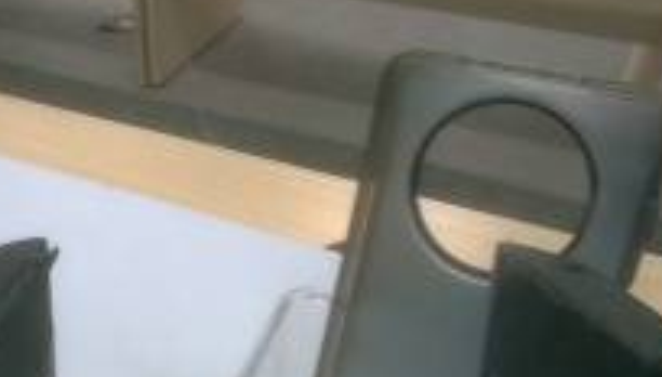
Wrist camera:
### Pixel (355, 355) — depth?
~0.24 m.

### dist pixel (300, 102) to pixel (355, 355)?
~1.75 m.

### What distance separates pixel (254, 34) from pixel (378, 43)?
~0.39 m.

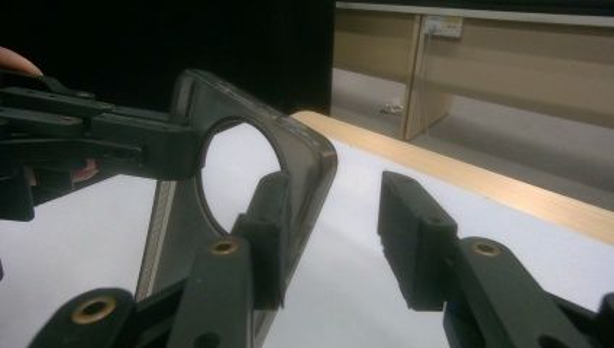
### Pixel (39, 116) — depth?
~0.12 m.

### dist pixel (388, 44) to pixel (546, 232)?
~1.55 m.

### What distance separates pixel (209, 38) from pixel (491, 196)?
~1.10 m.

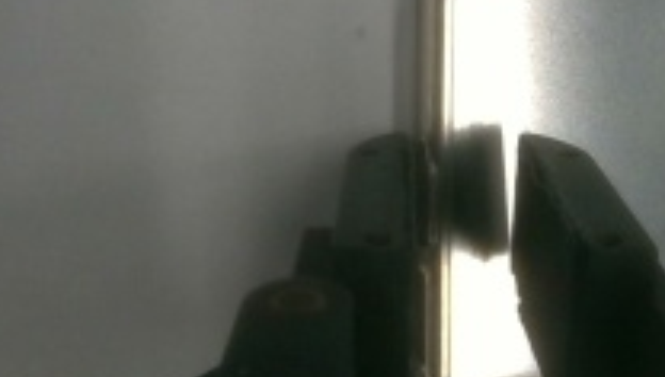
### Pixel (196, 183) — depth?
~0.10 m.

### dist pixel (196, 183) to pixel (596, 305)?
~0.06 m.

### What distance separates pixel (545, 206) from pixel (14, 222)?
~0.07 m.

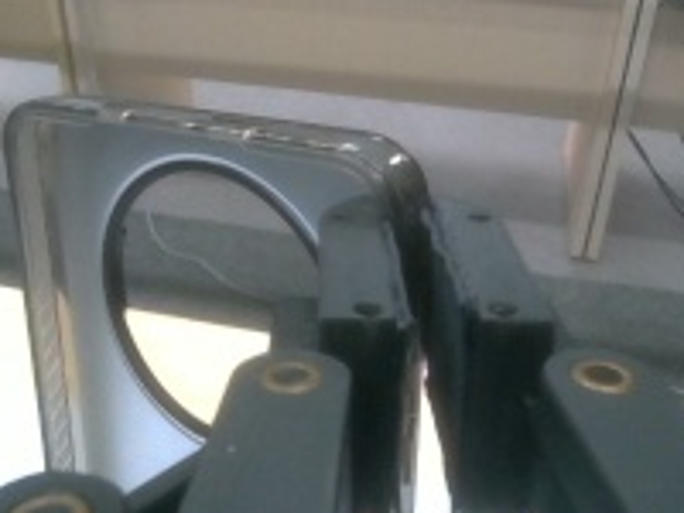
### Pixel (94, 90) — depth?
~1.70 m.

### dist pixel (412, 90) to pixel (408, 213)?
~1.52 m.

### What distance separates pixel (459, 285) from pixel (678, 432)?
~0.03 m.

